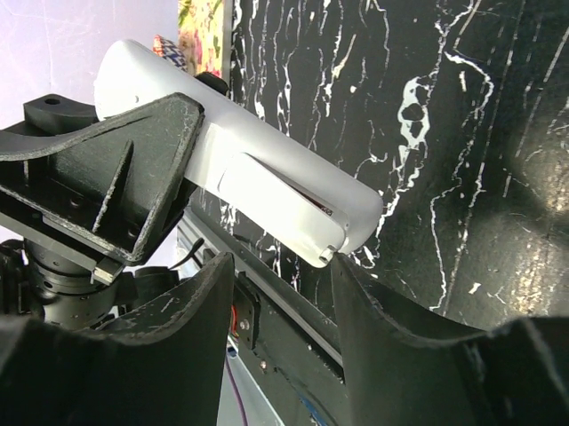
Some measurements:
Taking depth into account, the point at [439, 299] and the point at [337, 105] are 16.6 centimeters apart.
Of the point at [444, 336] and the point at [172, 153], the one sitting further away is the point at [172, 153].
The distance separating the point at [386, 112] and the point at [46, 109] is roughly 20.5 centimeters.
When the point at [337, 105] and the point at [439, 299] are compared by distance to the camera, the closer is the point at [439, 299].
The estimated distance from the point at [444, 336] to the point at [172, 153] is 12.2 centimeters.
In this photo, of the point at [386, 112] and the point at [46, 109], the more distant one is the point at [386, 112].
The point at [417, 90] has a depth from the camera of 21.4 centimeters.
